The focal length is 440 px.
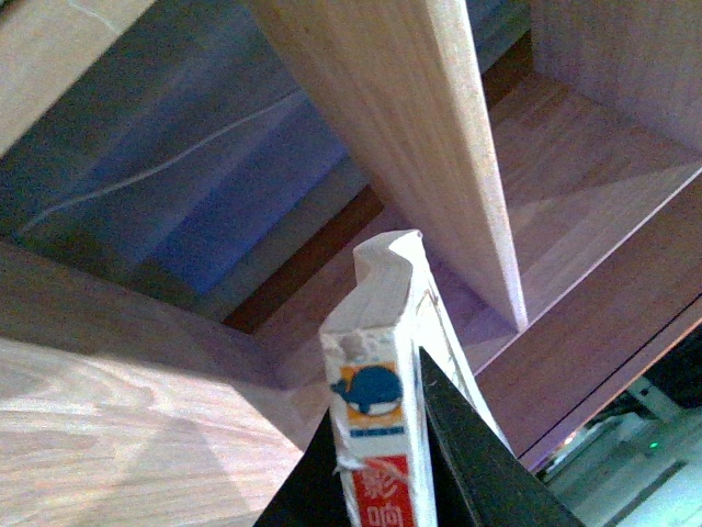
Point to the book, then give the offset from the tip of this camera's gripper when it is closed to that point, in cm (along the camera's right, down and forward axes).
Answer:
(372,396), offset (-0.6, -0.4, -4.2)

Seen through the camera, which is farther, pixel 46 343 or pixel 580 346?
pixel 580 346

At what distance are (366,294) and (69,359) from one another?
384 mm

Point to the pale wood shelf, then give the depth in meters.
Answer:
(417, 121), 0.251 meters

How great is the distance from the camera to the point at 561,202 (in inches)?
24.69

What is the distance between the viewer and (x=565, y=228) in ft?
2.000

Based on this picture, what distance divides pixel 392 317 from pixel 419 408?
23 millimetres

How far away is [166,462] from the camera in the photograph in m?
0.368

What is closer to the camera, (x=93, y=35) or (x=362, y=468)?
(x=362, y=468)

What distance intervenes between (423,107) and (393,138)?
0.106m

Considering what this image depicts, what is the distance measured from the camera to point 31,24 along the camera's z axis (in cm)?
9.4

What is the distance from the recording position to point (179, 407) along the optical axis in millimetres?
439

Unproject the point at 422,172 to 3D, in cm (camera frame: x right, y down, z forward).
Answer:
(5.5, -7.3, 33.3)

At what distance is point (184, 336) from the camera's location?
0.561 metres

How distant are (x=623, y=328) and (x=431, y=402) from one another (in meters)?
0.727

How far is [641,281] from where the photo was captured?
0.682 meters

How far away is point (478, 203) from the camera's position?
0.275 m

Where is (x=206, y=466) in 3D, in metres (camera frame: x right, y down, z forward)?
(-0.134, 0.183, 0.405)

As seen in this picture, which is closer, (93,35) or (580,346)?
(93,35)
